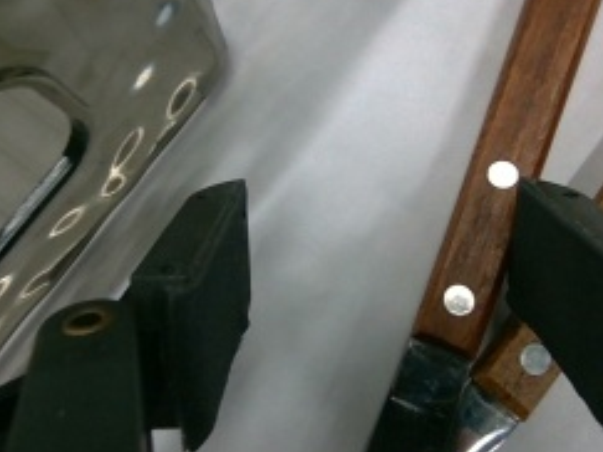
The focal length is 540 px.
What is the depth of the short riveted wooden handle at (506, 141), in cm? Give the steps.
Physical size ~ 1.4 cm
Opposite edges: (479, 132), (545, 155)
Size in the image = sqrt((545 - 479)**2 + (155 - 132)**2) = 70 px
Distance = focal length * physical size / size in the image = 540 * 1.4 / 70 = 10.8 cm
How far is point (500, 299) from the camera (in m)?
0.112
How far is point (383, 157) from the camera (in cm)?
12.3
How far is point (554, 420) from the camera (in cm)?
11.3
